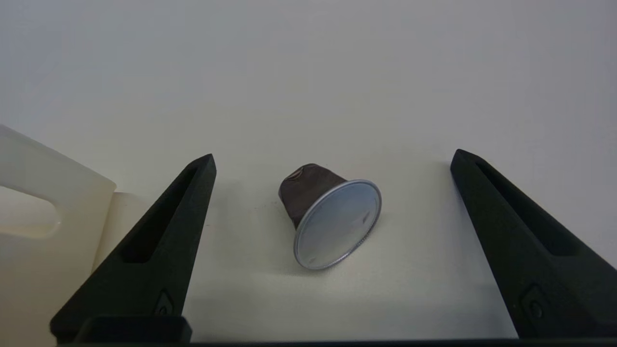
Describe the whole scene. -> A coffee capsule with a dark brown body and a silver foil lid lies on its side on a plain white surface. The black fingers of an open gripper are on either side of it. At the left edge, part of an off-white object with an opening is visible.
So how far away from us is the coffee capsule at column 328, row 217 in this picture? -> 10.2 centimeters.
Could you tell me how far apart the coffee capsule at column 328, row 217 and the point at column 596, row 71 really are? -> 14.6 centimeters.
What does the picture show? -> The picture shows a dark brown coffee capsule with a silver lid lying on a white surface between two black gripper fingers.
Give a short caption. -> Coffee capsule between open gripper fingers
